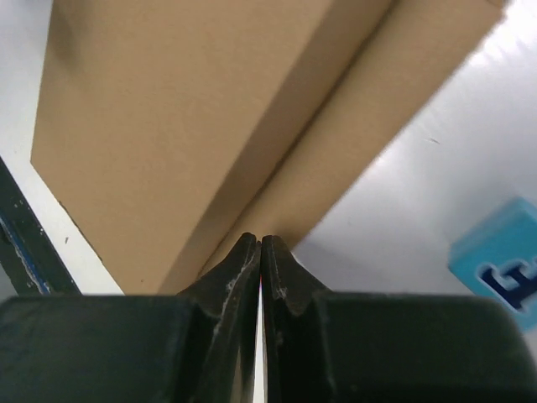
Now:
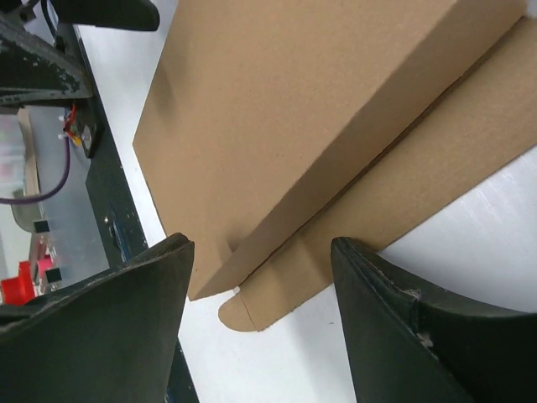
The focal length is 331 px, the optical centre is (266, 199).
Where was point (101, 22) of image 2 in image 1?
out of view
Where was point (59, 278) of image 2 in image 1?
out of view
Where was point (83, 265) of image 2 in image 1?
out of view
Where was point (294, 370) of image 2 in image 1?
hidden
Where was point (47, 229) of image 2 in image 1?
out of view
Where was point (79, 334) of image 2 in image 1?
on the gripper
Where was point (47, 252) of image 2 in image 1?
out of view
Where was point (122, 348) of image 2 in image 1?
on the gripper
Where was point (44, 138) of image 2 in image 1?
out of view
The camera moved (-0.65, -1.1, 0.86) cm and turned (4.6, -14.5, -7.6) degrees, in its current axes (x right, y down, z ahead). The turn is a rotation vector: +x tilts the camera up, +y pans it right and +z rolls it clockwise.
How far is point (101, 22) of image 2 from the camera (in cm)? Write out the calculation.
Match in image 1: out of view, so can't triangulate
Estimated depth ≈ 22.3 cm
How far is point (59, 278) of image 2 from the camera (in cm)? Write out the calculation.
Match in image 1: out of view, so can't triangulate
Estimated depth ≈ 71.5 cm
